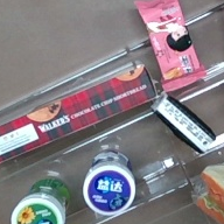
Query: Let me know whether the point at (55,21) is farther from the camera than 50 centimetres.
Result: Yes
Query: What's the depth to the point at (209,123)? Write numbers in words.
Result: Sixty-two centimetres
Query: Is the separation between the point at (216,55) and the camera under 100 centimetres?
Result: Yes
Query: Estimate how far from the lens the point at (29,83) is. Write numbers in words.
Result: Sixty-three centimetres
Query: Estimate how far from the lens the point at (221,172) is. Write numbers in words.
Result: Forty-seven centimetres
